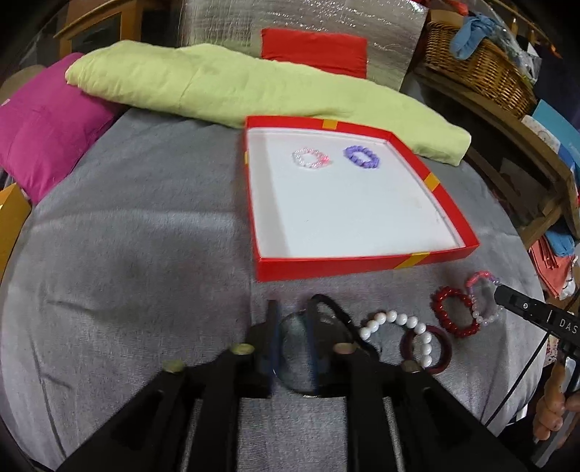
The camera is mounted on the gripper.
(1) How much more distant from the viewpoint is the lime-green cushion at [218, 87] than the red tray at [363, 262]?
Solution: Roughly 3.9 inches.
(2) Which one is closer to the lens, the spot at [349, 313] or the spot at [363, 150], in this image?
Solution: The spot at [349, 313].
(3) At what distance from the camera does the spot at [278, 411] appear?
Solution: Roughly 4.5 inches.
(4) What's the camera depth reading for the table at [145, 236]?
Solution: Roughly 6.9 inches.
(5) Roughly how far is the spot at [363, 150] from the spot at [255, 401] in the actual scene?
Solution: Roughly 13.6 inches.
(6) Please verify whether the lens is less than 4 inches from the spot at [215, 284]. Return a boolean.
Solution: False
